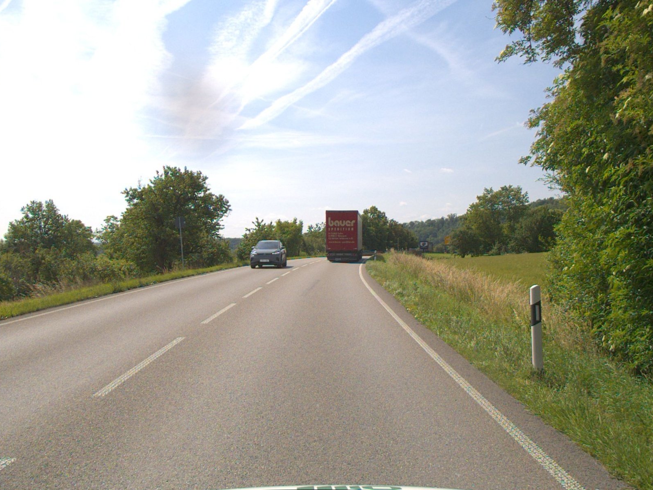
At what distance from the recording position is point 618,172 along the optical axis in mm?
7829

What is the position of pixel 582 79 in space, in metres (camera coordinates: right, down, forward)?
(3.33, -2.05, 8.64)

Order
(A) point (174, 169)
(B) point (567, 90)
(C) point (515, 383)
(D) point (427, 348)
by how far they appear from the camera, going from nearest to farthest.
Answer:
(C) point (515, 383)
(B) point (567, 90)
(D) point (427, 348)
(A) point (174, 169)

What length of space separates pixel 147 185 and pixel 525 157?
4000cm

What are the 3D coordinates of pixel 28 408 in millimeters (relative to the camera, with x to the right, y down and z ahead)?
(-2689, 1412, 5911)

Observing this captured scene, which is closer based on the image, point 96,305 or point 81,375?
point 81,375

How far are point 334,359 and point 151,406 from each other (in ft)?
10.2

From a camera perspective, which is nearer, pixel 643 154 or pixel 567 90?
pixel 643 154

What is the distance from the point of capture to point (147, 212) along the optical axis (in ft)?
150

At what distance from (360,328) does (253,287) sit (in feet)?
34.1

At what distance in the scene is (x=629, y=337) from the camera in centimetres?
867

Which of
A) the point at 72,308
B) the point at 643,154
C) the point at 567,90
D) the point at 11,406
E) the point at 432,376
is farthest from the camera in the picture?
the point at 72,308

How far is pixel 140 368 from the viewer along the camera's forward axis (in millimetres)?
7877

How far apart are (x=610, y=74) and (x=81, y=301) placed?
543 inches

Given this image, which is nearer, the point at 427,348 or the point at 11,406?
the point at 11,406

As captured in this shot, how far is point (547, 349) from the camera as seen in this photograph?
29.8 ft

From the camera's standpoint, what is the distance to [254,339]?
10.4 m

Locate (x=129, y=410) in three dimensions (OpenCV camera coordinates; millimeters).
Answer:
(-1811, 1447, 6026)

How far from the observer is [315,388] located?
6849 millimetres

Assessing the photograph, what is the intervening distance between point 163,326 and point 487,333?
5.63m

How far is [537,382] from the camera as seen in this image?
23.4 feet

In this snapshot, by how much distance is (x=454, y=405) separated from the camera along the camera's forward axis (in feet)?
20.5

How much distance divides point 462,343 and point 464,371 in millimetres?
1711
